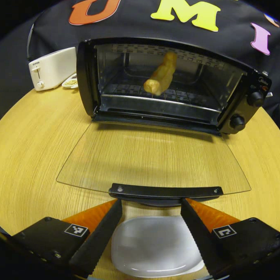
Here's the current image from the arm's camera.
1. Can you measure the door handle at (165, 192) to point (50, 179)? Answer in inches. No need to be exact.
Roughly 8 in.
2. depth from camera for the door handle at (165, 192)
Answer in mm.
Roughly 145 mm.
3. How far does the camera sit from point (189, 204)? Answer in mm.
Roughly 120 mm.
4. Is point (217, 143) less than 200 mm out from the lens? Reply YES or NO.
NO.
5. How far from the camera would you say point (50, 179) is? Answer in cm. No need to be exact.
Roughly 18 cm.
